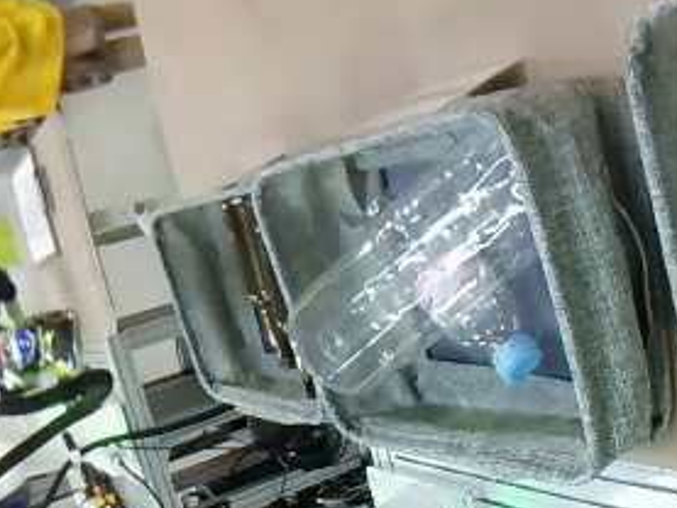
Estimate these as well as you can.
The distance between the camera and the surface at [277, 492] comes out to 2.62m.
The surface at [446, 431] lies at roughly 0.61m from the camera.
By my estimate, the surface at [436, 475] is 1.05m from the camera.
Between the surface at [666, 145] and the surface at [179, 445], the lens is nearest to the surface at [666, 145].
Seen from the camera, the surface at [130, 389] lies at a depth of 2.29m.
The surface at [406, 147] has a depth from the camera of 0.64m.
